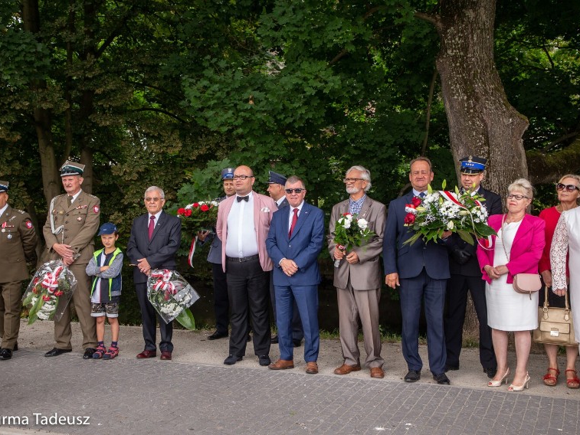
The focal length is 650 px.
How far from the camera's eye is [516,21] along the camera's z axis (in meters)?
13.8

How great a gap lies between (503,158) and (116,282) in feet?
18.6

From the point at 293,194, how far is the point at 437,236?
1.93m

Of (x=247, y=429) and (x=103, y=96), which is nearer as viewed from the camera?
(x=247, y=429)

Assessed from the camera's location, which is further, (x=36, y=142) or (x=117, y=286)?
(x=36, y=142)

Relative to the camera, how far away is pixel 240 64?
12.2m

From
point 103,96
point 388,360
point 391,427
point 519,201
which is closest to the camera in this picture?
point 391,427

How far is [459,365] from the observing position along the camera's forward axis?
24.9 ft

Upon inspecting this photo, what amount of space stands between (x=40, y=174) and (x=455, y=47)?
36.2 ft

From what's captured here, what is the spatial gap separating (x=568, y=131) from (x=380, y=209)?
7.90m

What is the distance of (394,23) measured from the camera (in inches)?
465

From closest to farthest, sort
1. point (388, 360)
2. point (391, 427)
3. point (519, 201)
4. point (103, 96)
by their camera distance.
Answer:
1. point (391, 427)
2. point (519, 201)
3. point (388, 360)
4. point (103, 96)

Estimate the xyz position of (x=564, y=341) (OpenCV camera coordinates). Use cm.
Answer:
(283, 128, 666)

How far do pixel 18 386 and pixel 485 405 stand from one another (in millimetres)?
4882

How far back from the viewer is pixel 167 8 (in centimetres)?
1556

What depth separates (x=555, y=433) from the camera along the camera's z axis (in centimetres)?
527

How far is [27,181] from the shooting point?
1591cm

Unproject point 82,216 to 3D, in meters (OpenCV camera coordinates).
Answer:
(-2.76, -0.02, 8.58)

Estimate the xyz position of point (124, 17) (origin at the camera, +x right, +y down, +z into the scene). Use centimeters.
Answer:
(-394, -475, 1533)

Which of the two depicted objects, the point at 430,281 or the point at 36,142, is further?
the point at 36,142

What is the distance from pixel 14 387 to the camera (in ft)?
23.0

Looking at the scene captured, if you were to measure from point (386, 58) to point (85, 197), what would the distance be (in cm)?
781

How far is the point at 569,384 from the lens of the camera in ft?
21.9
